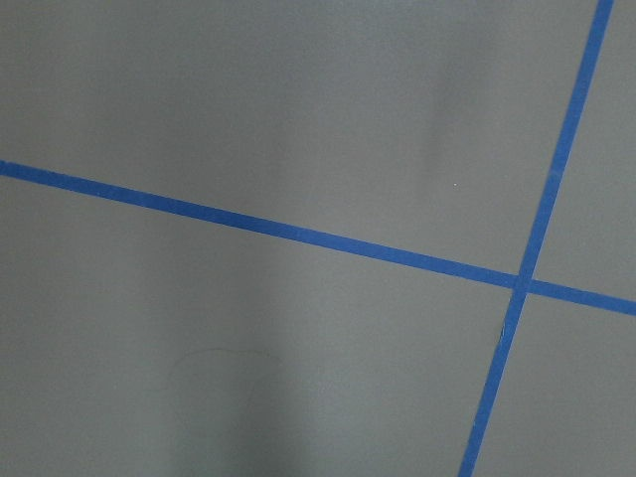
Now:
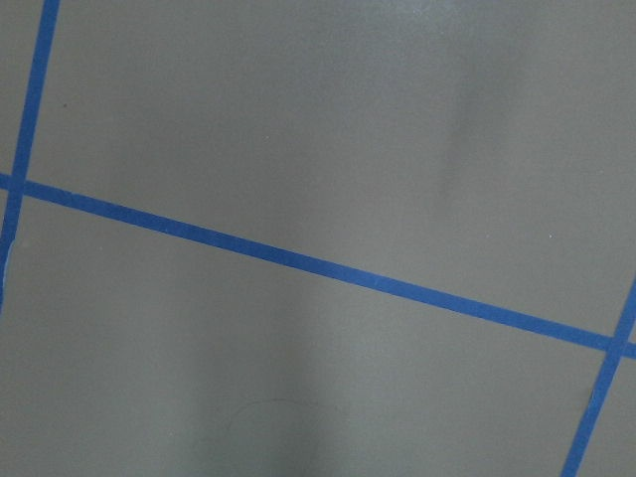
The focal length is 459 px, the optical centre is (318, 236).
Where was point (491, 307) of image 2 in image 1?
[407, 253]
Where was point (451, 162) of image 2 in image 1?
[363, 120]
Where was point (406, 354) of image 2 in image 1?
[333, 300]
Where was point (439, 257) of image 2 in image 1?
[357, 209]
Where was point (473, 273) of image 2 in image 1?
[389, 222]
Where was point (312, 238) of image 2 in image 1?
[240, 197]
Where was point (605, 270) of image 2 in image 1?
[507, 214]
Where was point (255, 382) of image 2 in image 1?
[196, 333]
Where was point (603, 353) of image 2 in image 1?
[510, 290]
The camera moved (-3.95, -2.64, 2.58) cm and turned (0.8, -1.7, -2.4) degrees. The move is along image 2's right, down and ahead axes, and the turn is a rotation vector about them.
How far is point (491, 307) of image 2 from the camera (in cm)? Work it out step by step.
In image 1: (407, 253)
Lens distortion: small
Without the rotation = (407, 253) rotated by (-0.8, 1.7, 2.4) degrees = (420, 264)
Shift in x = 420 − 491 = -71 px
Pixels from centre = 420 − 318 = 102 px
Depth = (focal length × move right − pixels from centre × move ahead) / shift = (459 × (-3.95) − 102 × 2.58) / (-71) = (-1813.05 − 263.16) / (-71) = -2076.21 / (-71) = 29.2 cm
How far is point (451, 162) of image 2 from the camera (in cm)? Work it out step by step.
In image 1: (363, 120)
Lens distortion: small
Without the rotation = (363, 120) rotated by (-0.8, 1.7, 2.4) degrees = (381, 129)
Shift in x = 381 − 451 = -70 px
Pixels from centre = 381 − 318 = 63 px
Depth = (focal length × move right − pixels from centre × move ahead) / shift = (459 × (-3.95) − 63 × 2.58) / (-70) = (-1813.05 − 162.54) / (-70) = -1975.59 / (-70) = 28.2 cm
